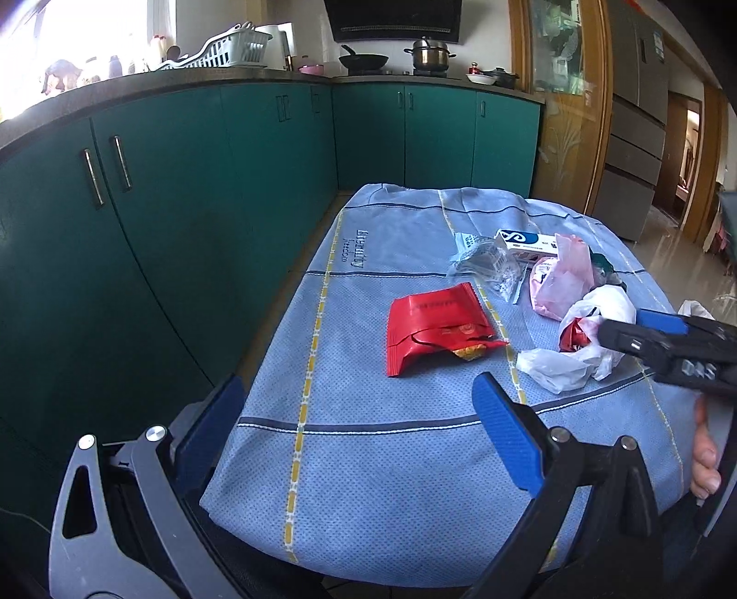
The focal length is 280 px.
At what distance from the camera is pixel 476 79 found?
1197mm

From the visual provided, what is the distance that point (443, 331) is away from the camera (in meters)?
0.20

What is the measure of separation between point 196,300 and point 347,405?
20.47 inches

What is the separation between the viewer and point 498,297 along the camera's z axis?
0.26 m

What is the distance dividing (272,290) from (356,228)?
672mm

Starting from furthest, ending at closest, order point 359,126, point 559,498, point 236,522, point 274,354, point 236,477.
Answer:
1. point 359,126
2. point 274,354
3. point 236,477
4. point 236,522
5. point 559,498

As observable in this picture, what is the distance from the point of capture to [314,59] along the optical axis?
1540 millimetres

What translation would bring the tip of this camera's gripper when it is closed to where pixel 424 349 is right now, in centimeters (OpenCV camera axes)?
(4.6, 0.2, 5.9)

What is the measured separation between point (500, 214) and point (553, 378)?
0.31 metres

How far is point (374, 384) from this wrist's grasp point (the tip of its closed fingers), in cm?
7.0

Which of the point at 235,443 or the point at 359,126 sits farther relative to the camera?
the point at 359,126

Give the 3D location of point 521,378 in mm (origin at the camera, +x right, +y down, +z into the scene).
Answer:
(127, 63, 186)

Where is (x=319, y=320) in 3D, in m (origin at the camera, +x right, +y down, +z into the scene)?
(-0.032, 0.020, 0.245)

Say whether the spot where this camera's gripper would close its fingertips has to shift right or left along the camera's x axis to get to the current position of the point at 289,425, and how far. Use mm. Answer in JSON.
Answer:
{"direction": "left", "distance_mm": 44}

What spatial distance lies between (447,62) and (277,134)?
54.60 inches

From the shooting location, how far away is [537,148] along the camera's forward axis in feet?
4.44

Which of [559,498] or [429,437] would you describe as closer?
[559,498]

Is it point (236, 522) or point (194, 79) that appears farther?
point (194, 79)

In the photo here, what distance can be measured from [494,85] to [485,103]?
20.7 centimetres

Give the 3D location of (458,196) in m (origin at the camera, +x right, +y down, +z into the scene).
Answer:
(0.170, -0.169, 0.435)

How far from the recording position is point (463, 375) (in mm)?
192

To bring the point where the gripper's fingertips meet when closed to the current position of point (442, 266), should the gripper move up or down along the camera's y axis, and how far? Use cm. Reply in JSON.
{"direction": "up", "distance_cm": 6.9}

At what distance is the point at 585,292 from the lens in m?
0.21

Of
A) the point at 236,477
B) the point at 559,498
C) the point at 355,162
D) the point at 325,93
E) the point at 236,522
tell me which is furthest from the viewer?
the point at 355,162

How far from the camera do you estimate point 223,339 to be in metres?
0.68

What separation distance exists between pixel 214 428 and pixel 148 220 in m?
0.48

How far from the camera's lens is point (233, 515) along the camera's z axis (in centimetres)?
11.9
